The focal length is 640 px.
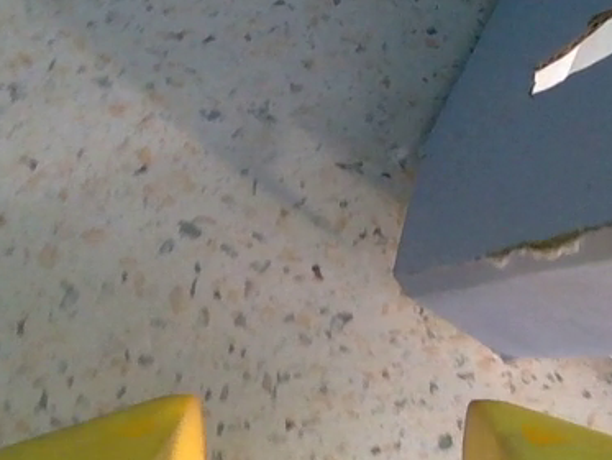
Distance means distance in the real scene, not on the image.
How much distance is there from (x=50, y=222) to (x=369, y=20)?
0.294 feet

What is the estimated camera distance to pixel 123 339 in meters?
0.128

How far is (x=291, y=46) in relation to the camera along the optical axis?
0.493ft

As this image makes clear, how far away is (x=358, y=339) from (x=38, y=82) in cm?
8.7

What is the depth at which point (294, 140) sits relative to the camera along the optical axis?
0.481ft

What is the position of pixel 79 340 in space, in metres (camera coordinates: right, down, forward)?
(-0.044, 0.021, 0.126)

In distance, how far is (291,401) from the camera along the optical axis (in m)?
0.136

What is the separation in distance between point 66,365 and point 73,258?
2.0 cm

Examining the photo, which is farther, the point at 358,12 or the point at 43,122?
the point at 358,12

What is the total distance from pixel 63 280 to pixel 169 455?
6.0 cm

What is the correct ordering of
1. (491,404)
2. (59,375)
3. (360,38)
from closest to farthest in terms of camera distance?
(491,404) → (59,375) → (360,38)

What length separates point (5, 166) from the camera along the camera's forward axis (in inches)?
4.99

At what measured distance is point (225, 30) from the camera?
146 millimetres

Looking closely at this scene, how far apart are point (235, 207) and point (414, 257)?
0.132 feet

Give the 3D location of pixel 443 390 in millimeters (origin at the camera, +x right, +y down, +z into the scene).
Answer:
(32, 37, 147)

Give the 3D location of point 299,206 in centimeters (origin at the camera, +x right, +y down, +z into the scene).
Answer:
(-0.1, -0.5, 14.4)

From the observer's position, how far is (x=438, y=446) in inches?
5.70

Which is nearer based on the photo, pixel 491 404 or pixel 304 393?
pixel 491 404

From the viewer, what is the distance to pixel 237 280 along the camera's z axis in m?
0.137

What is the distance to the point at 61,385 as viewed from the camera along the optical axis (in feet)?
0.405

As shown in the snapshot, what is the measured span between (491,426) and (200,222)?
0.077m

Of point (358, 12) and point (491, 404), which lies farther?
point (358, 12)

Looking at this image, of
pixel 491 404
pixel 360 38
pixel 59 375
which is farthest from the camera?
pixel 360 38
